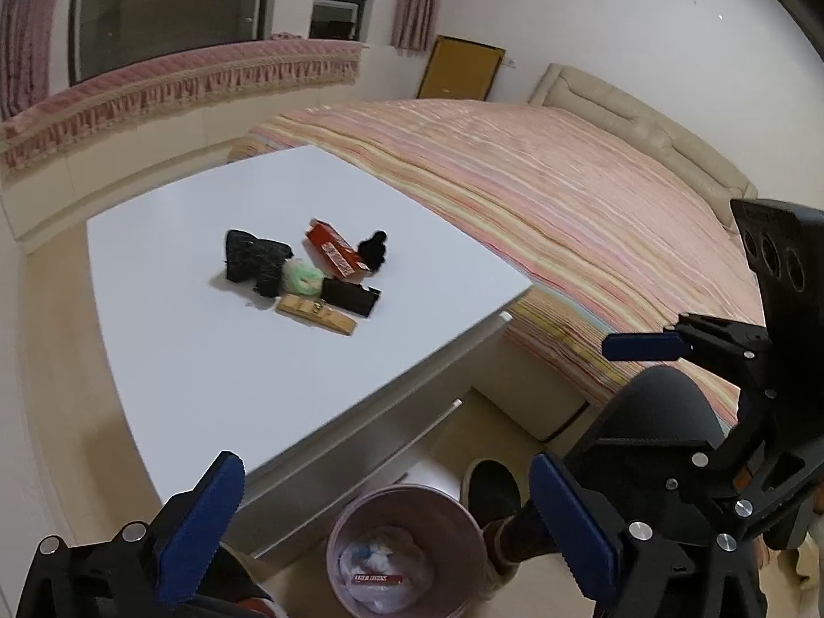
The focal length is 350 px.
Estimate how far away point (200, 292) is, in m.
0.245
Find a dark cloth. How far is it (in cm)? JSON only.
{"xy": [254, 254], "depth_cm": 23.4}
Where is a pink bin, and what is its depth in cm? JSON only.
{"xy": [405, 555], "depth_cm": 56.1}
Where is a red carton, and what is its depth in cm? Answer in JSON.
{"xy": [332, 250], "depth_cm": 27.1}
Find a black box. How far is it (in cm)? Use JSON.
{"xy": [347, 296], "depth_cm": 25.2}
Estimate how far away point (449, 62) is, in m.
2.094
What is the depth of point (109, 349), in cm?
20.0
